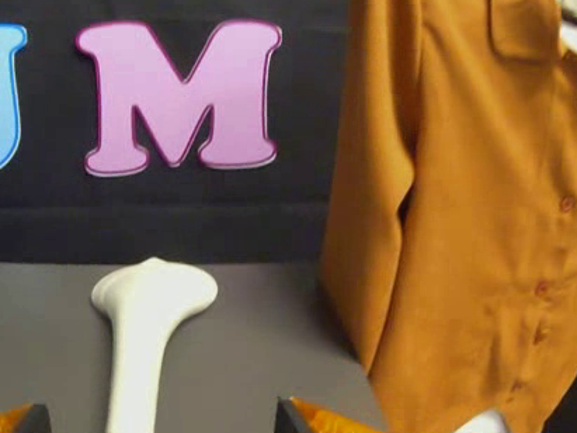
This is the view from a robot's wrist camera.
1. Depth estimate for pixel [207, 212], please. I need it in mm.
869 mm
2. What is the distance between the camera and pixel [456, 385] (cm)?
42.2 cm
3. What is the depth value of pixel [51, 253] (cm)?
77.6 cm
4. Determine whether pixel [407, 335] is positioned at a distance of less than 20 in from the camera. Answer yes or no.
Yes
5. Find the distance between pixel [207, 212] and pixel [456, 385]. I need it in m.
0.595 m
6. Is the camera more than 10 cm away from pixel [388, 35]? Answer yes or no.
Yes
